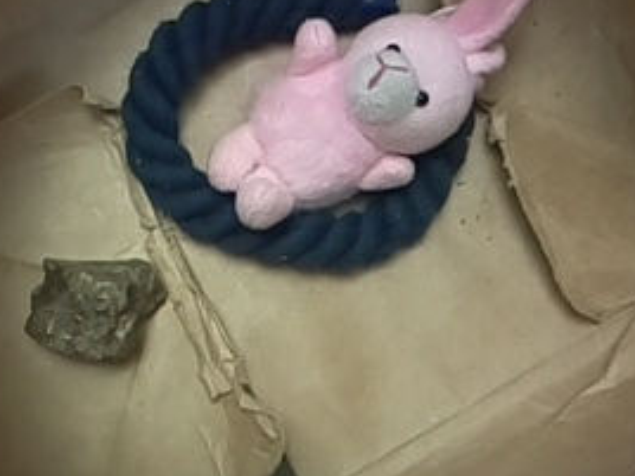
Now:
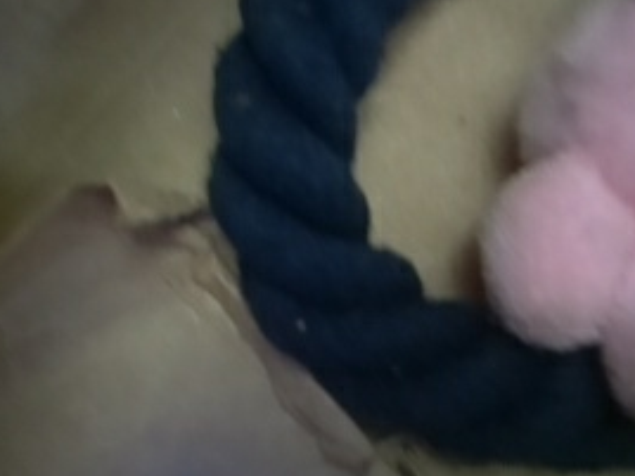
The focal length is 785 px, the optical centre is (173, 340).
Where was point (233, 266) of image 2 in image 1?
[124, 136]
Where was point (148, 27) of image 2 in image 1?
[123, 35]
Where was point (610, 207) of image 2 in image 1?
[250, 143]
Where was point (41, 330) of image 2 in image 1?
[45, 141]
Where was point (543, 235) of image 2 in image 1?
[225, 147]
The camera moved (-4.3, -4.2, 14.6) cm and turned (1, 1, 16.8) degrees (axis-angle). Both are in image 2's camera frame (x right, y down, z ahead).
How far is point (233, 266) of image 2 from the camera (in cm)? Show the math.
Same point in image 1: (124, 136)
Lens distortion: small
Without the rotation = (124, 136) rotated by (-1, -1, -16.8) degrees = (56, 175)
Disparity in x = 56 - 233 = -177 px
Pixels from centre = 56 - 173 = -117 px
Depth = (focal length * move right - pixels from centre * move ahead) / disparity = (785 * (-4.3) - (-117) * 14.6) / (-177) = (-3375.5 - (-1708.2)) / (-177) = -1667.3 / (-177) = 9.4 cm
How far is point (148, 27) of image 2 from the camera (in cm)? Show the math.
Same point in image 1: (123, 35)
Lens distortion: small
Without the rotation = (123, 35) rotated by (-1, -1, -16.8) degrees = (26, 79)
Disparity in x = 26 - 148 = -122 px
Pixels from centre = 26 - 173 = -147 px
Depth = (focal length * move right - pixels from centre * move ahead) / disparity = (785 * (-4.3) - (-147) * 14.6) / (-122) = (-3375.5 - (-2146.2)) / (-122) = -1229.3 / (-122) = 10.1 cm
